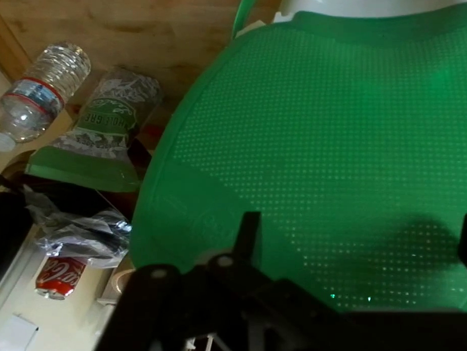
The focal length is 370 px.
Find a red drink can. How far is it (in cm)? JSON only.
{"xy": [62, 269], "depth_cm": 67.7}
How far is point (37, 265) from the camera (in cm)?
67.9
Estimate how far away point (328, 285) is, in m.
0.164
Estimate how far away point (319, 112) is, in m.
0.207
